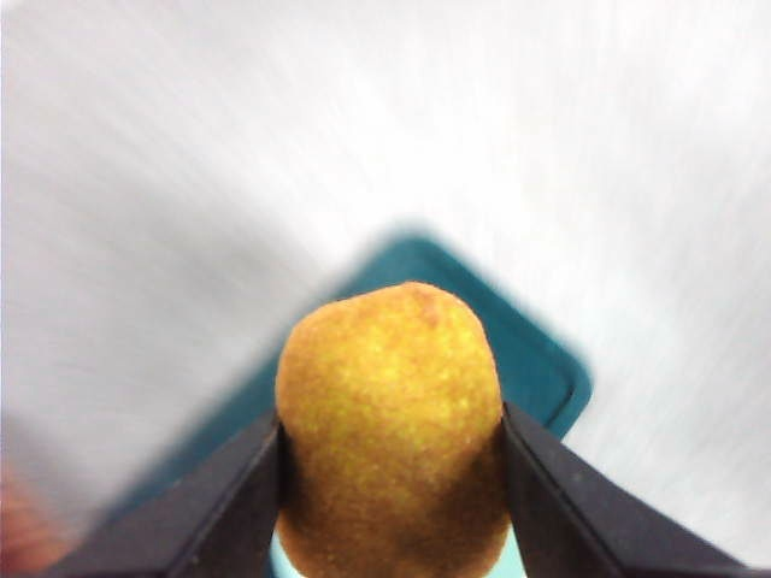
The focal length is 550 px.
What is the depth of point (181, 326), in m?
0.347
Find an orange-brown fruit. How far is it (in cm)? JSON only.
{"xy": [389, 391], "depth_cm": 10.0}
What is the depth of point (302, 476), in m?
0.107
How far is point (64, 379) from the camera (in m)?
0.328
